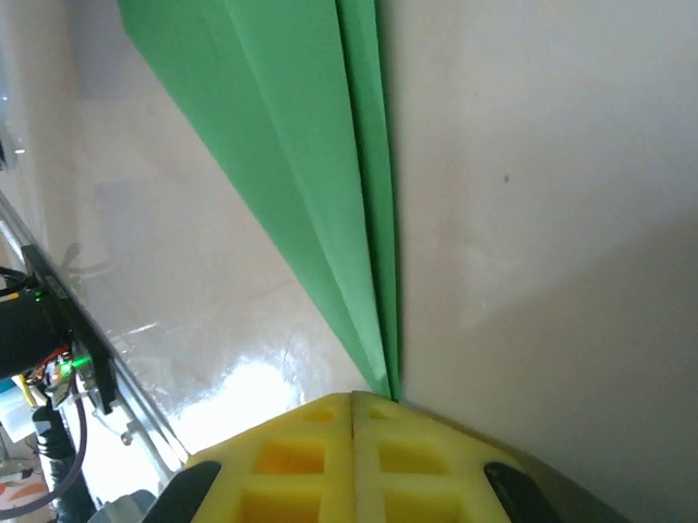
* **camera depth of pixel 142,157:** 6 inches
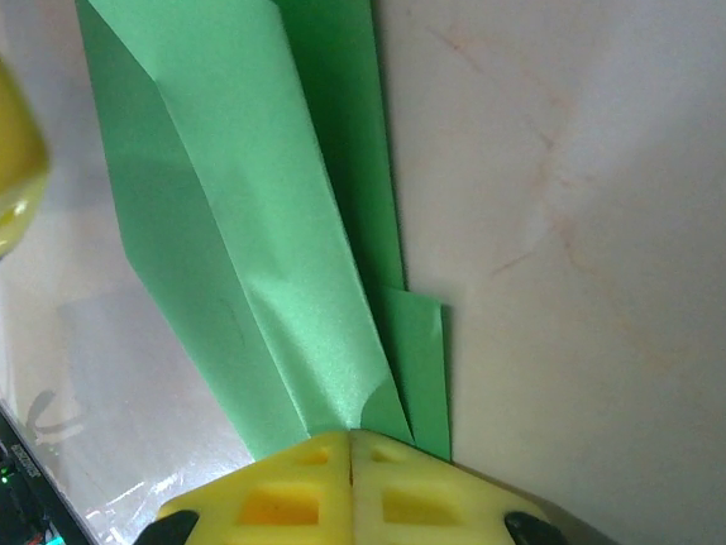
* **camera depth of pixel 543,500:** 3 inches
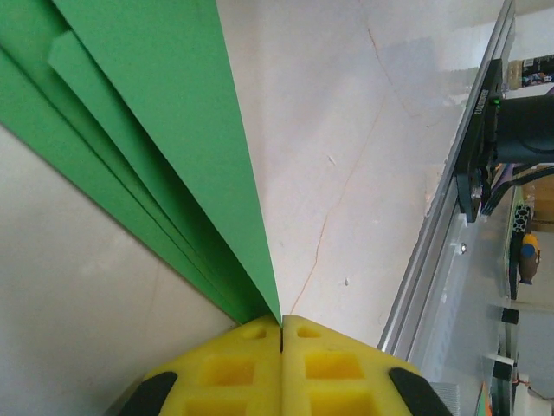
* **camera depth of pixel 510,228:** 25 inches
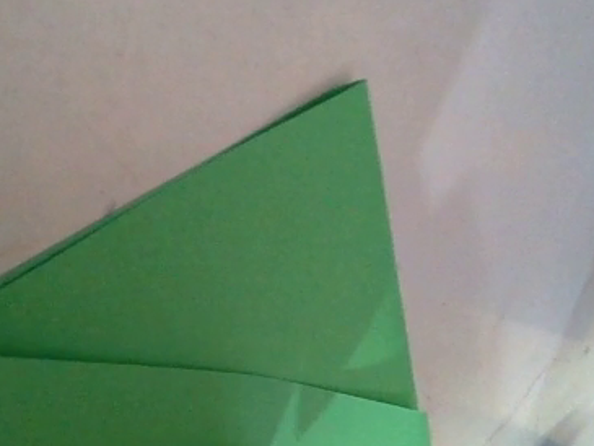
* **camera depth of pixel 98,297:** 3 inches
